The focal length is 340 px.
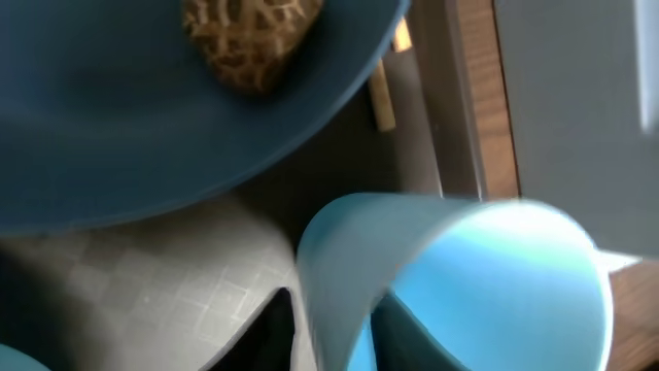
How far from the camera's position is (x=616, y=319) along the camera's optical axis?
0.220m

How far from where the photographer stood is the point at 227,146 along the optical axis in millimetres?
102

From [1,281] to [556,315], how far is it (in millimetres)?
182

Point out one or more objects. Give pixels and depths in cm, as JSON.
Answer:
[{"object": "light-blue cup", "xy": [474, 290], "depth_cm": 11.9}]

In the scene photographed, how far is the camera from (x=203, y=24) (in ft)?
0.341

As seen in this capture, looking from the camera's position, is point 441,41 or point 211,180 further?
point 441,41

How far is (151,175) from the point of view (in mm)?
94

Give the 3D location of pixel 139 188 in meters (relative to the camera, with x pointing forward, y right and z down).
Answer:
(0.089, -0.051, 0.001)

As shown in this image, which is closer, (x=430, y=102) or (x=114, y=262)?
(x=114, y=262)

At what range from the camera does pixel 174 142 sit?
11.0 centimetres

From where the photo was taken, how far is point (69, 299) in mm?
122

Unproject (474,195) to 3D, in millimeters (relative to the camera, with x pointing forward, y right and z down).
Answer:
(166, 70, 5)

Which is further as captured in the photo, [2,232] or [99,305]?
[99,305]

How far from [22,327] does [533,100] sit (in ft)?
0.751

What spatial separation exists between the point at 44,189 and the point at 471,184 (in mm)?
161

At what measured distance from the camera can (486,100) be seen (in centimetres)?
16.4

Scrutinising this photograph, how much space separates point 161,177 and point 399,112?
10.1 centimetres

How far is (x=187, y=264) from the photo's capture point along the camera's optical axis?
0.133 meters
